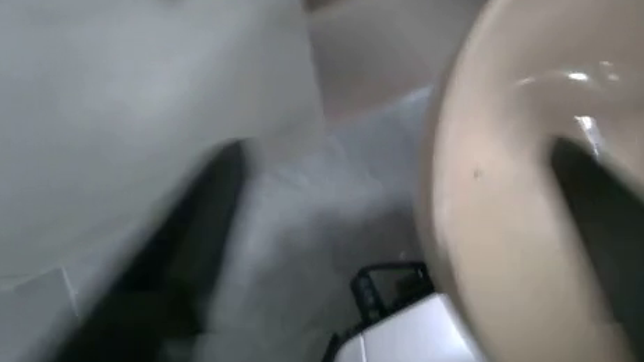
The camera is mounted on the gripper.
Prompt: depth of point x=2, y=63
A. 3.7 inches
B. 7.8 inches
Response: B

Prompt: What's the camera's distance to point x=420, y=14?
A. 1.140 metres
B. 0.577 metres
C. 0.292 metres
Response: B

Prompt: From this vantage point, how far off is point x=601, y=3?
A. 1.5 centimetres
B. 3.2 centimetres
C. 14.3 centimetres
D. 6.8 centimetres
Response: C

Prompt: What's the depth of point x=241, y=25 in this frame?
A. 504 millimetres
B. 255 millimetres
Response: B

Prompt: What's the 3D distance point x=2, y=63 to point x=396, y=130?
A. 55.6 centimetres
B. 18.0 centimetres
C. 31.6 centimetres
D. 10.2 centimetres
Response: A

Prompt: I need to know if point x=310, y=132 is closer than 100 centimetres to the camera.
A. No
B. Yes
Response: B

